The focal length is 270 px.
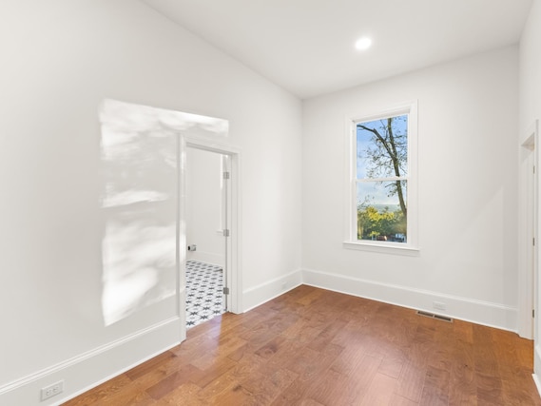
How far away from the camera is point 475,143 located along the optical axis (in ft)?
11.1

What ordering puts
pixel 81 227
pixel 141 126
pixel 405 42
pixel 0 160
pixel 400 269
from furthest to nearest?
pixel 400 269 > pixel 405 42 > pixel 141 126 > pixel 81 227 > pixel 0 160

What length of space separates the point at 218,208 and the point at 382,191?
3419mm

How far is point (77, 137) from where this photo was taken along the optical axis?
2.07 m

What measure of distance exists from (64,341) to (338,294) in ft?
11.5

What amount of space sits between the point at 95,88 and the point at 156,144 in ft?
2.08

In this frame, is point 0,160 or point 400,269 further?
point 400,269

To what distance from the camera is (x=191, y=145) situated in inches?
117

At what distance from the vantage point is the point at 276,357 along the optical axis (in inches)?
102

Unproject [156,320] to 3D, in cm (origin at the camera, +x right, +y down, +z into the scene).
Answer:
(-110, 113, 260)

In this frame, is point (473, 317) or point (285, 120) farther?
point (285, 120)

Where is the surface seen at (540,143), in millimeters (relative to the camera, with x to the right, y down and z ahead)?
(2222, -494, 2299)

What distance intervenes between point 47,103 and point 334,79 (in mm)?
3482

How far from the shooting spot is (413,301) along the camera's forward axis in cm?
376

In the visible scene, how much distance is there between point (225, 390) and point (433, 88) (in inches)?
164

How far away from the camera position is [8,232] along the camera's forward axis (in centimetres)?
176

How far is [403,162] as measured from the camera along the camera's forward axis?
13.1ft

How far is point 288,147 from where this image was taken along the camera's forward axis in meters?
4.51

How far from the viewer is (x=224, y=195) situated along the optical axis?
363 centimetres

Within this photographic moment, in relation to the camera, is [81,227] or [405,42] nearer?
[81,227]

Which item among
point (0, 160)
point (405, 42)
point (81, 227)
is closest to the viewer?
point (0, 160)

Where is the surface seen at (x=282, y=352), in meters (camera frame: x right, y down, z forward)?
(0.12, 1.45, 2.66)

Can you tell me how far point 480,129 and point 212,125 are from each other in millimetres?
3214
